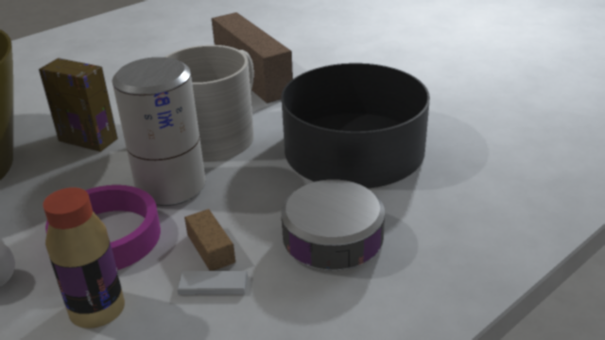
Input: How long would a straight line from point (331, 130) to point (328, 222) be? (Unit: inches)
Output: 4.0 inches
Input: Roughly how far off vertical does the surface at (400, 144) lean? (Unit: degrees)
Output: 0 deg
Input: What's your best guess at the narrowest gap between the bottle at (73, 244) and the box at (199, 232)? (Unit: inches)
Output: 2.7 inches
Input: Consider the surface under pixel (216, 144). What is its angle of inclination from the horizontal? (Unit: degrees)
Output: 90 deg
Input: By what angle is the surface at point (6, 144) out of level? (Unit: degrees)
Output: 75 deg
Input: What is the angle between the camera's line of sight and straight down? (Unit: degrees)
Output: 56 deg
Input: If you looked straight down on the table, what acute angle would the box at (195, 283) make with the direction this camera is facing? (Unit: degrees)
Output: 87 deg
